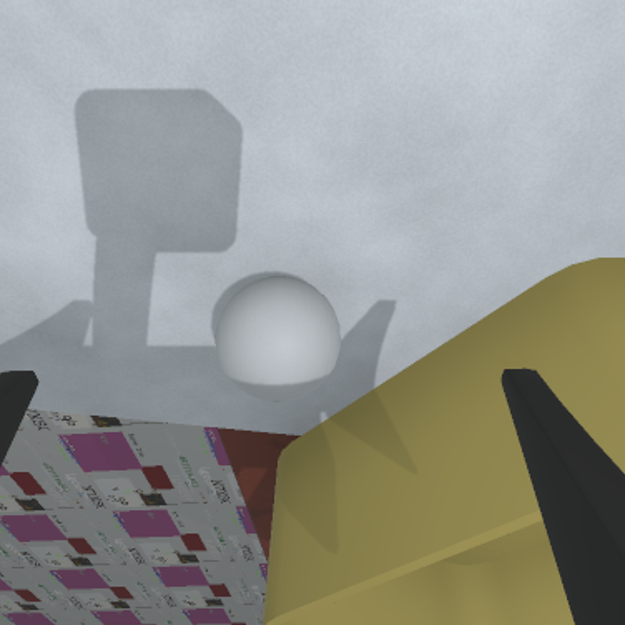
Along the optical axis, the spot at (x=238, y=526) is offset behind the spot at (x=544, y=243) by 1431 mm.
Along the optical axis, the spot at (x=251, y=482) is offset behind the spot at (x=428, y=77) by 132 mm.
Along the optical axis, the spot at (x=442, y=311) is offset behind the bin seen at (x=471, y=486) by 30 mm.
